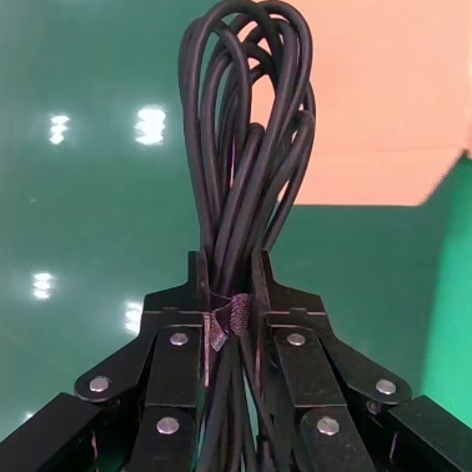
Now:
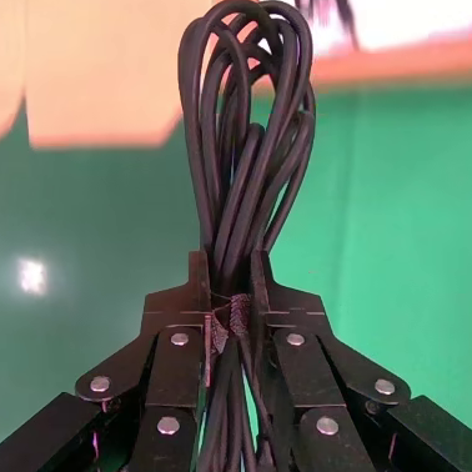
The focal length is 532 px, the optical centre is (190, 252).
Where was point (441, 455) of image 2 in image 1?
on the gripper
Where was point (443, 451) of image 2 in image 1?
on the gripper
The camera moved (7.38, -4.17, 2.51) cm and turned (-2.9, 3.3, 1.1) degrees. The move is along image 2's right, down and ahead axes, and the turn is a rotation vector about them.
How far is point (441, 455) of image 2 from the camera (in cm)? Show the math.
Match in image 1: it moves with the camera, so can't triangulate
Estimated depth ~ 8.9 cm
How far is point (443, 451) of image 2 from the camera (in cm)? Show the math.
Match in image 1: it moves with the camera, so can't triangulate
Estimated depth ~ 9.0 cm
